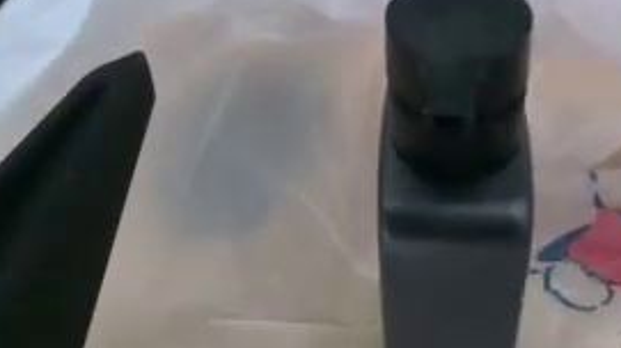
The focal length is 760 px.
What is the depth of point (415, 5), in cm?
15.6
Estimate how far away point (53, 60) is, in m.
0.147
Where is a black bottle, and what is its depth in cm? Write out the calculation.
Position in the image: (454, 184)
Edges: (379, 203), (532, 203)
Apparent size = 532 - 379 = 153 px
Physical size ≈ 3.3 cm
Distance from the camera = focal length · physical size / apparent size = 760 · 3.3 / 153 = 16.4 cm
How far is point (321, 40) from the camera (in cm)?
22.0
